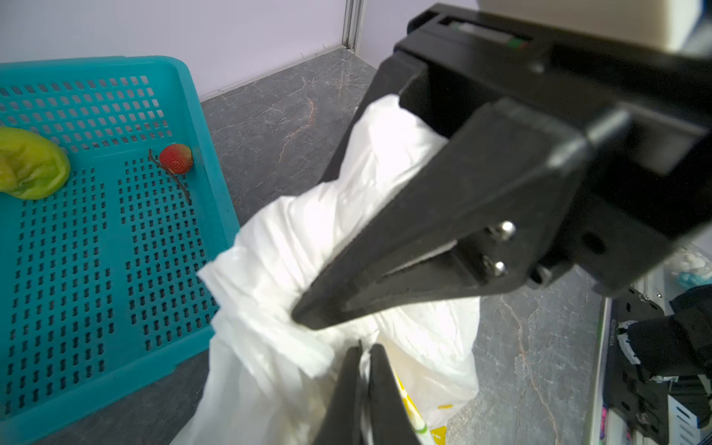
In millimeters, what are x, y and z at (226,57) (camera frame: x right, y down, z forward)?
(-250, -282, 469)

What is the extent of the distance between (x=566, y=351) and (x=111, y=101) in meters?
0.667

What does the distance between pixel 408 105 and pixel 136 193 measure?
39.5 cm

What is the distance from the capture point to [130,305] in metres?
0.265

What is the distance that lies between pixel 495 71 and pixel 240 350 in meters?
0.103

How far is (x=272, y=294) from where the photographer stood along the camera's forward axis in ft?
0.251

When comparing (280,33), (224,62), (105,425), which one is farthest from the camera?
(280,33)

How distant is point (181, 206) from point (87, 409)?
9.28 inches

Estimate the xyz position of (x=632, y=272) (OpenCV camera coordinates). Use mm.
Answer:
(67, 12, 62)

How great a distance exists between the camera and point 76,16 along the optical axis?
306 millimetres

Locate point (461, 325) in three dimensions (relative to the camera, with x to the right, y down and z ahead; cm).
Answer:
(4.2, 4.1, 10.4)

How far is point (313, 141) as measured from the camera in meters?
0.447

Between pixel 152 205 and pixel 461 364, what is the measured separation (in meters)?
0.387

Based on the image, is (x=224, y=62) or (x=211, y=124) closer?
(x=211, y=124)

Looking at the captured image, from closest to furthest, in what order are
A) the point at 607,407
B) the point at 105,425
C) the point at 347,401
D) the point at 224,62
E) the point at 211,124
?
the point at 347,401
the point at 105,425
the point at 607,407
the point at 211,124
the point at 224,62

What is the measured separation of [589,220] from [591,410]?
39.4cm

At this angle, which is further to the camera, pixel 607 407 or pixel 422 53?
pixel 607 407

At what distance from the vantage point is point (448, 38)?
0.270 ft

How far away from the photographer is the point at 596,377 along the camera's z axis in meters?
0.325

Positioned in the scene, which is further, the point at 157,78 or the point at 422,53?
the point at 157,78

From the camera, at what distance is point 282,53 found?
0.556 meters

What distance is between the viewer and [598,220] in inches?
2.44

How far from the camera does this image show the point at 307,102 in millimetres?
501
